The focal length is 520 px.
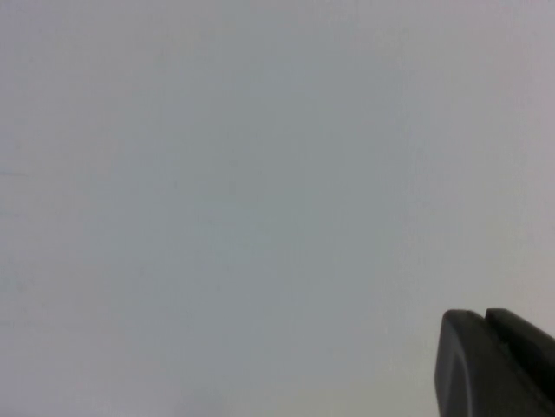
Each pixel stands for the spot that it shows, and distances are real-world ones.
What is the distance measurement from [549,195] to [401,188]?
115mm

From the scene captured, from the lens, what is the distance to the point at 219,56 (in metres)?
0.412

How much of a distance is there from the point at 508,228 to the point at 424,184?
7.6 cm

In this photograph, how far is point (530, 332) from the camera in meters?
0.099

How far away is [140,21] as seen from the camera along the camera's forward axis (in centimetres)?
41.0

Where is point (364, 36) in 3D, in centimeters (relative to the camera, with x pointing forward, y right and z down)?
(40.3, 6.9, -13.7)

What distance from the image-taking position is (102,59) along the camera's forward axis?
1.368 ft

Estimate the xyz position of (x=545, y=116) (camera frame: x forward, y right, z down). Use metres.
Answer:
(0.408, 0.209, -0.076)

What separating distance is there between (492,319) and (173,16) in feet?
1.216

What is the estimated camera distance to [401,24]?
40.0 cm

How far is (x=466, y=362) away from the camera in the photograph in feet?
0.296

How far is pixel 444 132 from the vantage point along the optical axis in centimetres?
41.4

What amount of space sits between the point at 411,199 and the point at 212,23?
0.209m

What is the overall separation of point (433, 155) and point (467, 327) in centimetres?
33.7

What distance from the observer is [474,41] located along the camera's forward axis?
400mm

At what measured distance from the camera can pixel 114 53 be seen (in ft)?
1.364

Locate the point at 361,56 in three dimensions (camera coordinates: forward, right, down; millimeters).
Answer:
(406, 67, -123)

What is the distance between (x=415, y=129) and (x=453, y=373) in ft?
1.105
